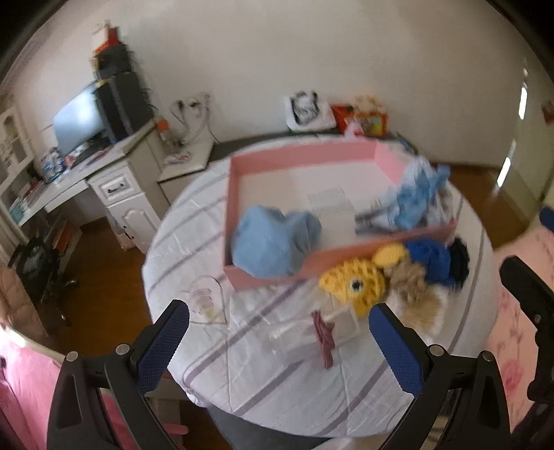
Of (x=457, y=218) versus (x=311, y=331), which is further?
(x=457, y=218)

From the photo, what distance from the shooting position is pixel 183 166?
3.893 feet

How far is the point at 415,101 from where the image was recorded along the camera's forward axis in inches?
49.78

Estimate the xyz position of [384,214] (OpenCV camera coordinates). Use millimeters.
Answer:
(137, -36, 258)

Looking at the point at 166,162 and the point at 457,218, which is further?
the point at 166,162

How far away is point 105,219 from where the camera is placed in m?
1.716

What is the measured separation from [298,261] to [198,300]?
0.453 ft

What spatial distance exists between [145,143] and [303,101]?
1010 millimetres

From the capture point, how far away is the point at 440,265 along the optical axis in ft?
0.671

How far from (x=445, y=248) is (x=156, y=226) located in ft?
4.586

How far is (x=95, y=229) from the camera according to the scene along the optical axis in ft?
5.575

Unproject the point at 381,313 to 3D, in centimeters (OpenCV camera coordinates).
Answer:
(5.0, 3.5, 9.3)

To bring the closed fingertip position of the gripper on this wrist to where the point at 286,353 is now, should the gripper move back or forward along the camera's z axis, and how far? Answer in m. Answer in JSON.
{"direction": "forward", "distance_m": 0.070}

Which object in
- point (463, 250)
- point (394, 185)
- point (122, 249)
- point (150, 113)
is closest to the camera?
point (463, 250)

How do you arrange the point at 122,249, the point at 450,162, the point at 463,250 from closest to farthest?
1. the point at 463,250
2. the point at 122,249
3. the point at 450,162

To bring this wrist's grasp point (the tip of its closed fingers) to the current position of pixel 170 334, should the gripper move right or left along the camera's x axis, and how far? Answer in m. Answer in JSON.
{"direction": "left", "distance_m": 0.049}

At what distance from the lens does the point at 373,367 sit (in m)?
0.174

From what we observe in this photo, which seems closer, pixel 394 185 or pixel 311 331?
pixel 311 331

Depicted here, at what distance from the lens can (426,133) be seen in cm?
149.4

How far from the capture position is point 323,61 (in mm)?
1056

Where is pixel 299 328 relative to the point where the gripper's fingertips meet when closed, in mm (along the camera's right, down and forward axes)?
(21, 54, 83)

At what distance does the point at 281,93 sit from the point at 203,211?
4.240 ft

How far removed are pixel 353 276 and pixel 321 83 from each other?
4.929ft

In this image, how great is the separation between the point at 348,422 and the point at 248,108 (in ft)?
5.233

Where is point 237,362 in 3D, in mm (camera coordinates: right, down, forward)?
(-46, 130, 207)

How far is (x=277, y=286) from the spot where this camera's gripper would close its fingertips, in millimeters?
121

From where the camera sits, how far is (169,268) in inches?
11.47
